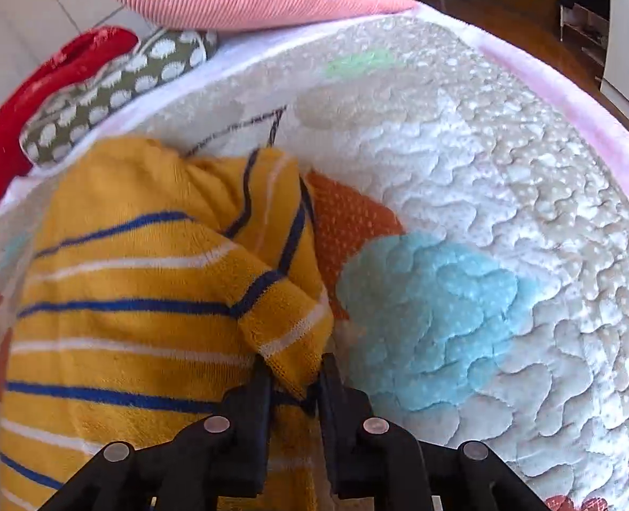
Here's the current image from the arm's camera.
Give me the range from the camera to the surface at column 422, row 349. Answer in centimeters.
About 13.1 cm.
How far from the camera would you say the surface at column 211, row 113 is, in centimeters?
It's roughly 31.0 cm from the lens.
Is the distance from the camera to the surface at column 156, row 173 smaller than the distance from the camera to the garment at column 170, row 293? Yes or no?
No.
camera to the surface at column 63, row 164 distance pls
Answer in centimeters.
Maybe 43.0 cm.
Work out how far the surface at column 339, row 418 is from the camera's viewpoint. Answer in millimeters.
Close to 77 mm.
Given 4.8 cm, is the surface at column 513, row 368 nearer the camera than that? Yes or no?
No.
